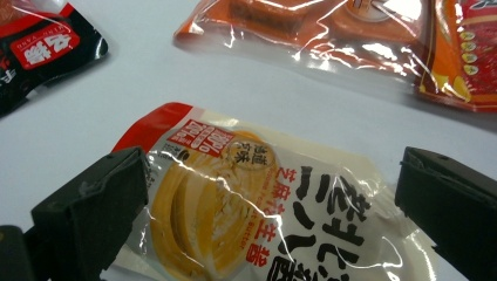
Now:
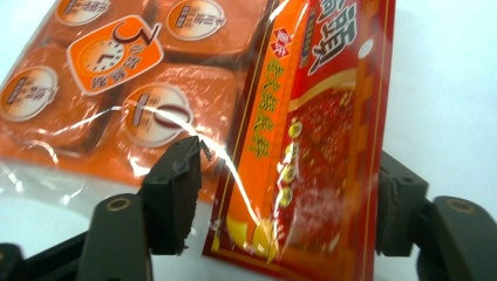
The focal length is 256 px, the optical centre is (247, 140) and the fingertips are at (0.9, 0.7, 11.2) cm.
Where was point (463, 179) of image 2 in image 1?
out of view
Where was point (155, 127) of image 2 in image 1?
[372, 10]
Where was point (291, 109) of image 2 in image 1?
[459, 23]
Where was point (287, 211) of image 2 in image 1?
[474, 77]
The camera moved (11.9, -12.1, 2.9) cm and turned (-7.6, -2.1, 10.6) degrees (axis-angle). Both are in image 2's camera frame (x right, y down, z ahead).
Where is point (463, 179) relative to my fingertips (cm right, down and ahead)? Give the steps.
In image 1: out of view, so can't triangulate
Depth by eye ~ 12.5 cm
Right of the camera ~ 10.7 cm
Down from the camera ~ 2.0 cm
From the fingertips = (right, down, depth) - fingertips = (10.7, 2.0, 12.5) - (0.9, 0.7, 11.2) = (9.8, 1.3, 1.3) cm
Would closing now pinch that exact spot? no
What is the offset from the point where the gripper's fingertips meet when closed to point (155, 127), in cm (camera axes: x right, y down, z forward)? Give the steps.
In image 1: (372, 10)
Lens distortion: small
With the camera's turn undone = (372, 10) rotated by (7.6, 2.1, -10.6) degrees = (363, -64)
Parallax in x = 363 - 155 = 208 px
Pixels from centre = 363 - 247 = 116 px
Depth = (focal length * move right - pixels from centre * move ahead) / parallax = (256 * 11.9 - 116 * 2.9) / 208 = (3046.4 - 336.4) / 208 = 2710 / 208 = 13.0 cm
Right of the camera = (x - centre x) * depth / focal length = (155 - 247) * 13.0 / 256 = -4.7 cm
Down from the camera = (y - centre y) * depth / focal length = (127 - 140) * 13.0 / 256 = -0.7 cm
From the fingertips = (right, down, depth) - fingertips = (-4.7, -0.7, 13.0) - (0.9, 0.7, 11.2) = (-5.6, -1.4, 1.8) cm
Would closing now pinch that exact spot? no
